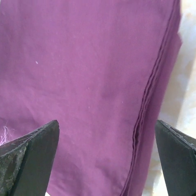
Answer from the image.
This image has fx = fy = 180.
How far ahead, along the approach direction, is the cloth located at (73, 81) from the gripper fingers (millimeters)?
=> 114 millimeters ahead.
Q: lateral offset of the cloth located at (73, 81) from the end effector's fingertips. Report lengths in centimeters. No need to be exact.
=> Looks like 5 centimeters to the left.
